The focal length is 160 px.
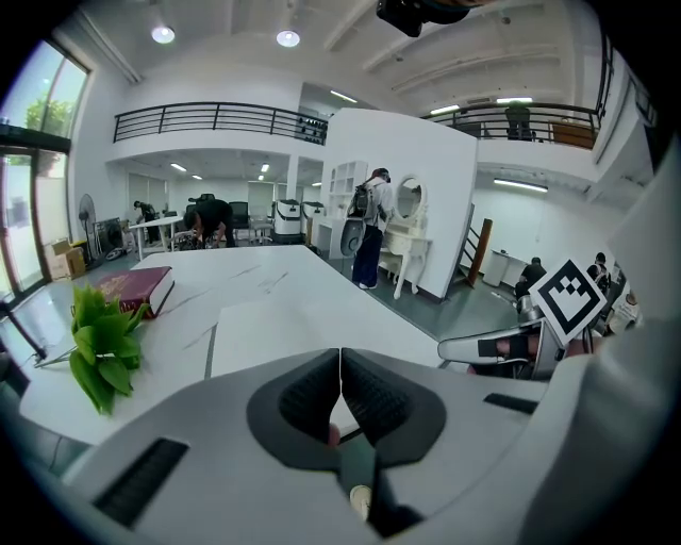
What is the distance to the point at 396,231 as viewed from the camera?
208.4 cm

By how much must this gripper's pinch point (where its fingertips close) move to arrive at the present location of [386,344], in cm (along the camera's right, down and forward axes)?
(7.2, 7.2, 13.1)

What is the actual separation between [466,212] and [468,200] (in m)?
0.14

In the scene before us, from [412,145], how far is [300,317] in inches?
107.51

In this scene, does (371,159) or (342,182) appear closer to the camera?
(371,159)

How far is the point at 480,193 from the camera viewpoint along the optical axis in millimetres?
3074

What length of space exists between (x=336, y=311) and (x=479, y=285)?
3.83m

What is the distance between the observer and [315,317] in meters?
0.29

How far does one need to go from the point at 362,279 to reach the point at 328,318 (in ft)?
6.15

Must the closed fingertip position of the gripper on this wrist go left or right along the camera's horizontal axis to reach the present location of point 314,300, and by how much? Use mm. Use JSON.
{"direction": "left", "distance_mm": 58}

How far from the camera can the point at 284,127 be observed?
3536 mm

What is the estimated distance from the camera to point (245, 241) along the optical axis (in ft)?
12.28

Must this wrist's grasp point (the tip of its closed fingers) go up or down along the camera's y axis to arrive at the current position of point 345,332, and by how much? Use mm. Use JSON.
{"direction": "down", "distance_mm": 57}

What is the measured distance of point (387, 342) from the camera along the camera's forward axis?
9.63 inches

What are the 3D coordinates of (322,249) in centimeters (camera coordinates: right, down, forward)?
(-32.4, -38.4, 352.3)

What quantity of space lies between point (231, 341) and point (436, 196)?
2.35m

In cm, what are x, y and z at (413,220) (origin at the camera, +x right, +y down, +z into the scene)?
(103.0, -62.9, 203.3)

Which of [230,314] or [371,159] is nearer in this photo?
[230,314]

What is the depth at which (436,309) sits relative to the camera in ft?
5.98

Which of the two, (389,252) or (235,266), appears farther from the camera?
(389,252)

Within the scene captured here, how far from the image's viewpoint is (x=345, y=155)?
325.8cm

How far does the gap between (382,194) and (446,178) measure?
879 millimetres

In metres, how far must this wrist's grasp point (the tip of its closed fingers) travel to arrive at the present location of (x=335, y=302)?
0.23

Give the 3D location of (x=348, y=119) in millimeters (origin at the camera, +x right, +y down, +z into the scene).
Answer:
(254, -3440, 2982)

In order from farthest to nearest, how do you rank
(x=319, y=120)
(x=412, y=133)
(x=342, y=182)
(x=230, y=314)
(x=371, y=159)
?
(x=319, y=120) > (x=342, y=182) > (x=371, y=159) > (x=412, y=133) > (x=230, y=314)

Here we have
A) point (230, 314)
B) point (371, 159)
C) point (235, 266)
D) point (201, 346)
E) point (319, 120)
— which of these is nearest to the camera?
point (201, 346)

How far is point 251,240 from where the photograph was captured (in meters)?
3.78
